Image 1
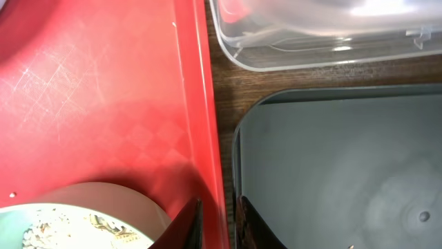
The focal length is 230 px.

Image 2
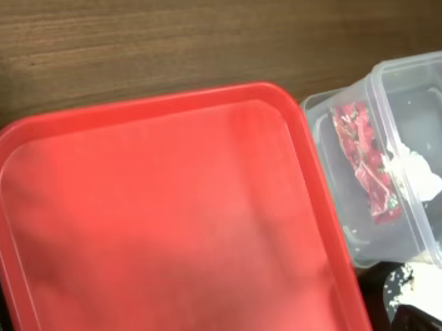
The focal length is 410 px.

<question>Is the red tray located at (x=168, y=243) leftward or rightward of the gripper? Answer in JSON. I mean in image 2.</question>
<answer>{"value": "left"}</answer>
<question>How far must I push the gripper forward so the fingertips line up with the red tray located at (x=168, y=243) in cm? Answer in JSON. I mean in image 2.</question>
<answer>{"value_cm": 20.0}</answer>
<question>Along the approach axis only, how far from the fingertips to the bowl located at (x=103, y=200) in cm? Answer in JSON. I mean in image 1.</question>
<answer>{"value_cm": 1.6}</answer>
